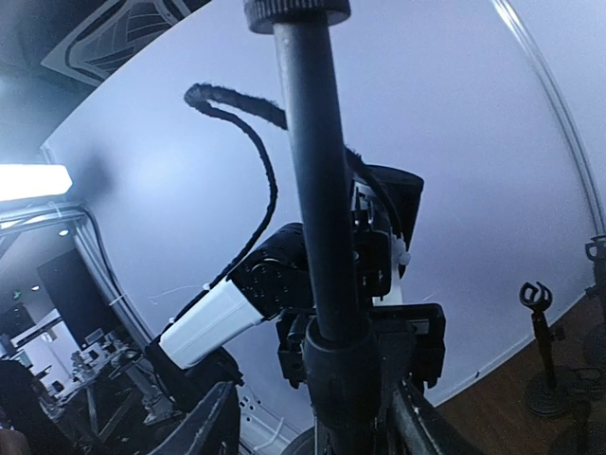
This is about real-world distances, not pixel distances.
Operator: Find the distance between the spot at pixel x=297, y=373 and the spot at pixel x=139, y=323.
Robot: 540 mm
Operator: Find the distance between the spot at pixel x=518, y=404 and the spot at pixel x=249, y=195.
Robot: 625 mm
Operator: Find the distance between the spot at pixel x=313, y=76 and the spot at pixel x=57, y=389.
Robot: 3922 mm
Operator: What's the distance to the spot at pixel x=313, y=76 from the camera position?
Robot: 60 mm
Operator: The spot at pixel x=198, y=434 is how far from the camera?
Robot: 62 mm
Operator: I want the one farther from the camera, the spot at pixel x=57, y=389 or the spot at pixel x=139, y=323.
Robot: the spot at pixel x=57, y=389
